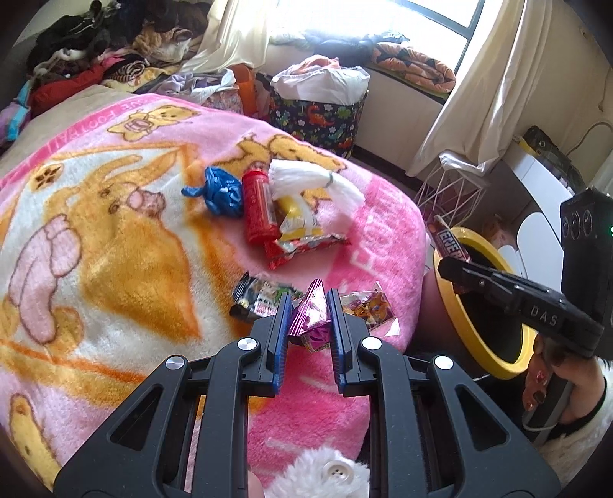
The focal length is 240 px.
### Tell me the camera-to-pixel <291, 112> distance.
42.4 in

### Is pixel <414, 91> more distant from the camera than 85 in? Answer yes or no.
no

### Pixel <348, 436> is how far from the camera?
5.8 in

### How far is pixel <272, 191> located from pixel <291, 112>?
40.1 in

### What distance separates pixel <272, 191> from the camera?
10.4 in

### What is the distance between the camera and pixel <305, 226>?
10.4 in

